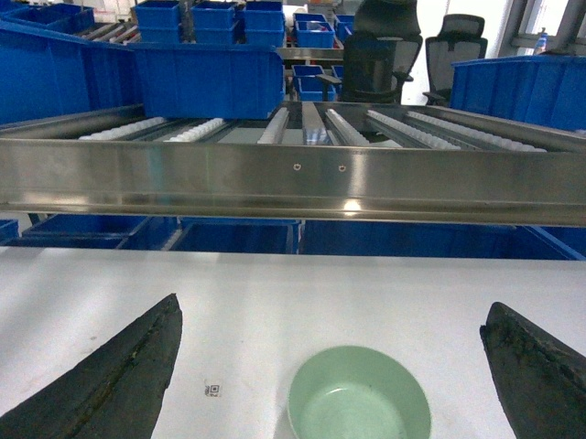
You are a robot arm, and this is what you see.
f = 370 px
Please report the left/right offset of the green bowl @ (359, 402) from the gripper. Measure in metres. 0.04 right
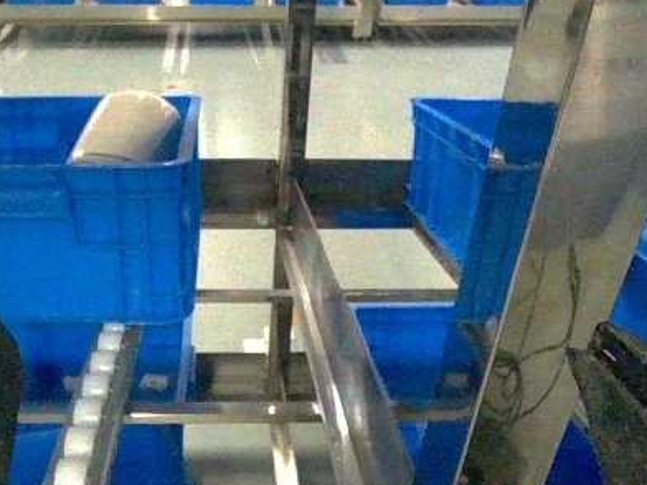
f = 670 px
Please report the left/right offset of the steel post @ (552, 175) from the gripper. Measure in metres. 0.08 right
